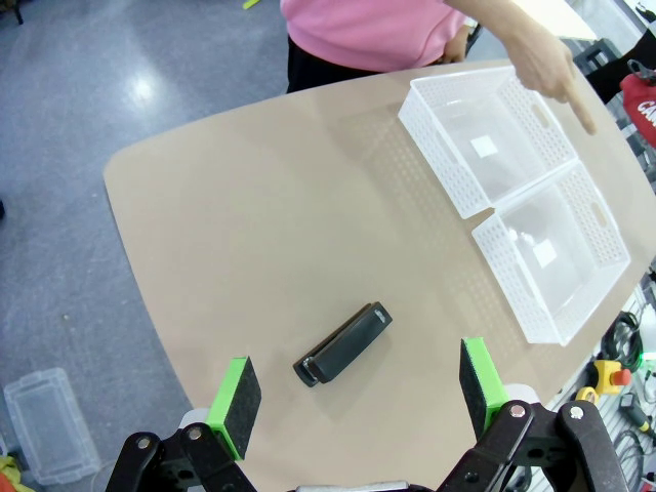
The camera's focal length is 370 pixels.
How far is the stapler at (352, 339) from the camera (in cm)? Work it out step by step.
Real size ≈ 12.1 cm
Endpoints: (303, 380), (387, 311)
Size in pixels = √((387 − 303)² + (380 − 311)²) = 109 px
Depth = focal length × real size / size in pixels = 370 × 12.1 / 109 = 41.1 cm
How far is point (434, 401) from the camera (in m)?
0.433
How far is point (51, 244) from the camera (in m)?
1.144
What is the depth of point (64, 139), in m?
1.282
